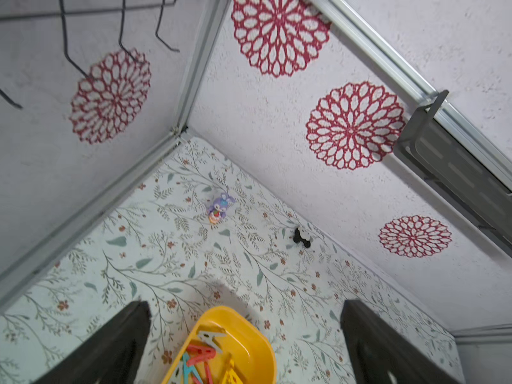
What horizontal-and-vertical displacement aligns the gripper with the clothespins near 201,352? Answer in a sentence.
Answer: The lateral and vertical move bringing the gripper in line with the clothespins near 201,352 is 0.085 meters left and 0.314 meters down.
How far forward is the clothespins near 201,352, measured from the fingertips along where the gripper points? Answer in a sentence.
Answer: The gripper's remaining advance to be level with the clothespins near 201,352 is 0.150 meters.
